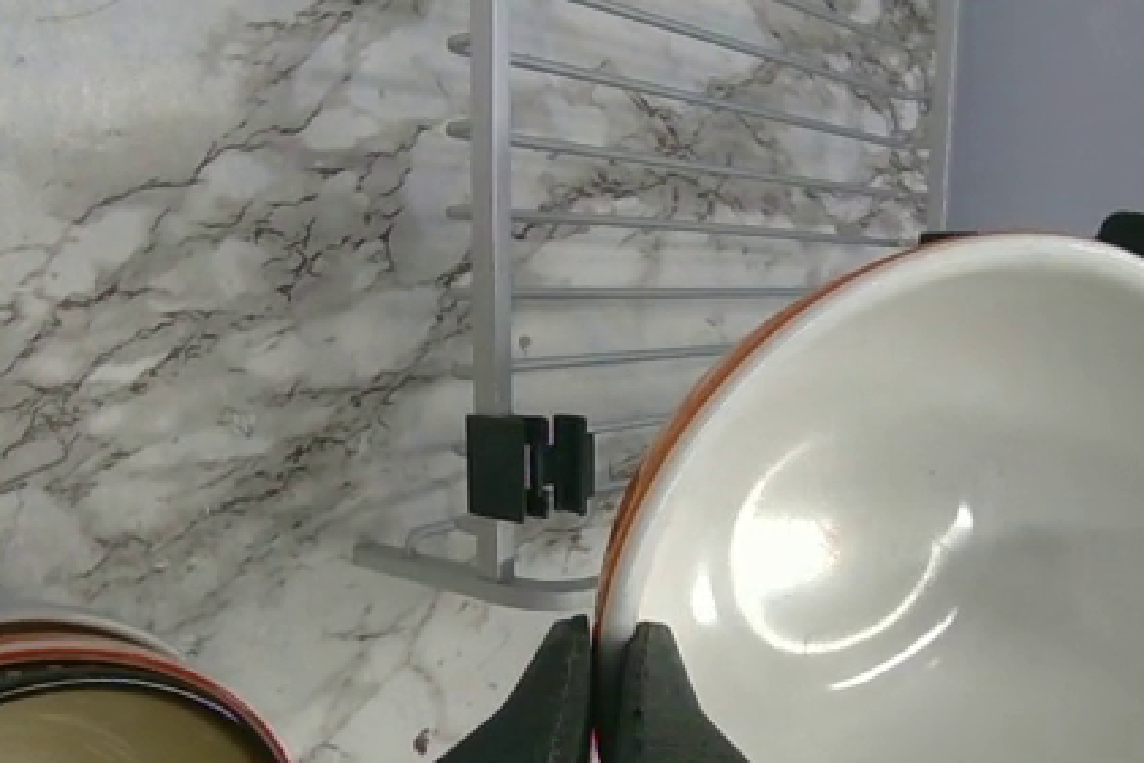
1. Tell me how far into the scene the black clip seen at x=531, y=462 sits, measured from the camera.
12.1in
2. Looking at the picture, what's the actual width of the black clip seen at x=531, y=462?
1.4in
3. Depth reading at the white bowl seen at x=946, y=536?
7.5in
